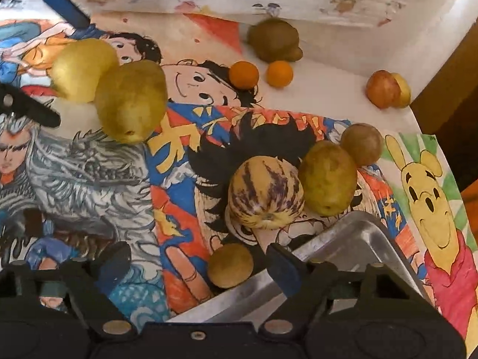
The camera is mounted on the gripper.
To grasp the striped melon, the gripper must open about 5.1cm.
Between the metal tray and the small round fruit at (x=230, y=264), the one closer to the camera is the small round fruit.
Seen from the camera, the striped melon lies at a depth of 16.3cm.
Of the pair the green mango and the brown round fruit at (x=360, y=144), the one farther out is the brown round fruit.
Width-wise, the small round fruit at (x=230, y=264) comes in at 3.0cm.
